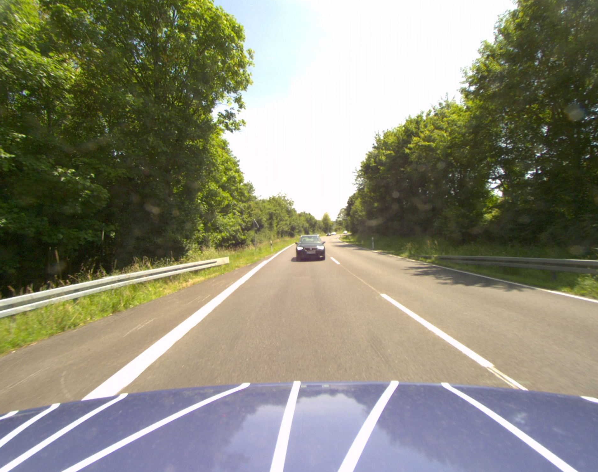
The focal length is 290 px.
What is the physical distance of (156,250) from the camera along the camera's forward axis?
15.5 meters

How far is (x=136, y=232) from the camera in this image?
44.5 ft

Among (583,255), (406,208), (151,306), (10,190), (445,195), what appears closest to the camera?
(151,306)

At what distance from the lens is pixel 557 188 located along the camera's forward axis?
39.1 ft

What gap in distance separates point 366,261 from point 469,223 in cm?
774

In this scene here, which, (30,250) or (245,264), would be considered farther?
(245,264)

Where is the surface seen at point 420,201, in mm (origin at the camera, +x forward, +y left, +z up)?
(26585, -11141, 3178)

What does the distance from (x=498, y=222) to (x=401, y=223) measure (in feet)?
58.9

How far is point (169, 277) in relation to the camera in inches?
391

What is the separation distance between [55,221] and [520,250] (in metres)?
18.5

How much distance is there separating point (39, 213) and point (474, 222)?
71.0ft

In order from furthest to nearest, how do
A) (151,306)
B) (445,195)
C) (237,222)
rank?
(237,222) → (445,195) → (151,306)

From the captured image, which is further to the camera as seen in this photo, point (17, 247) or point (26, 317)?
point (17, 247)

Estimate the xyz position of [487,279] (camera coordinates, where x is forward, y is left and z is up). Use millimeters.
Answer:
(9687, -6311, -1455)

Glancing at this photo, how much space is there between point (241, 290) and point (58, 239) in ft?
23.0

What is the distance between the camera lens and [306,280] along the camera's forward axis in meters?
10.4

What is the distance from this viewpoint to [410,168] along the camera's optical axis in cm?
2710

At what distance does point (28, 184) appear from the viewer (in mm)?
9725

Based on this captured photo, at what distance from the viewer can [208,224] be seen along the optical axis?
2258 cm

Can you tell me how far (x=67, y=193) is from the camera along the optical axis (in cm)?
978

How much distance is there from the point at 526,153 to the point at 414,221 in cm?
1604

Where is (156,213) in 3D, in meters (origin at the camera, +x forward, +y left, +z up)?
(14.07, 6.93, 1.08)
